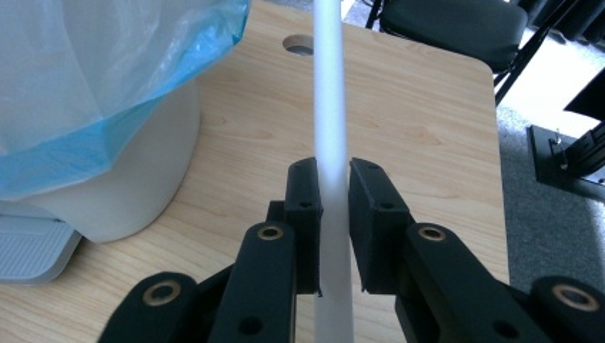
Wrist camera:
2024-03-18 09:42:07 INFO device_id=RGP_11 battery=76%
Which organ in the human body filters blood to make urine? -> The kidney
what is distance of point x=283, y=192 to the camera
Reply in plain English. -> Looking through the camera, point x=283, y=192 is about 26.6 cm away.
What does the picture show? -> A black two-fingered gripper is around a white rod above a light wood-grain table, with a bin lined with a plastic bag on the left and a dark chair behind.
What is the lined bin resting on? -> The wood-grain table
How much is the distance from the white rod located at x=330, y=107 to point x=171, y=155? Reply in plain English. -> The actual distance between the white rod located at x=330, y=107 and point x=171, y=155 is close to 16.5 cm.
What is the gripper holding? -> It is holding a long white rod between its fingers.
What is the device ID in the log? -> The device ID is RGP_11.
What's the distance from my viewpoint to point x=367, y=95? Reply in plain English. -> The distance from the camera to point x=367, y=95 is 35.5 cm.
